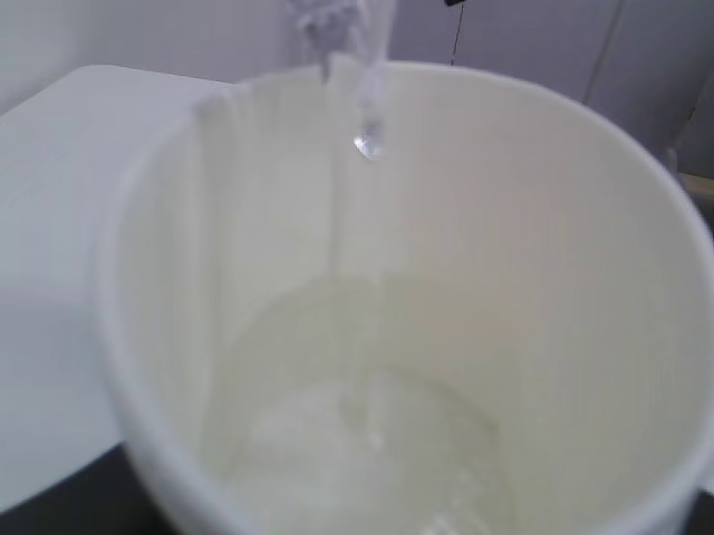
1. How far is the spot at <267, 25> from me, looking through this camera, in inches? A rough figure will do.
Around 46 in.
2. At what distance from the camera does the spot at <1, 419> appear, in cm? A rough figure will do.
Around 28 cm.
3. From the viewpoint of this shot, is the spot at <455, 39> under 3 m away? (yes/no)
Yes.
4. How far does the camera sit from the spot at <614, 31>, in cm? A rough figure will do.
Around 134 cm.
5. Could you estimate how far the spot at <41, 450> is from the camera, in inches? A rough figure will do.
Around 11 in.
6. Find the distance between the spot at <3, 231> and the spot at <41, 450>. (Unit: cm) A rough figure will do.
Around 20 cm.
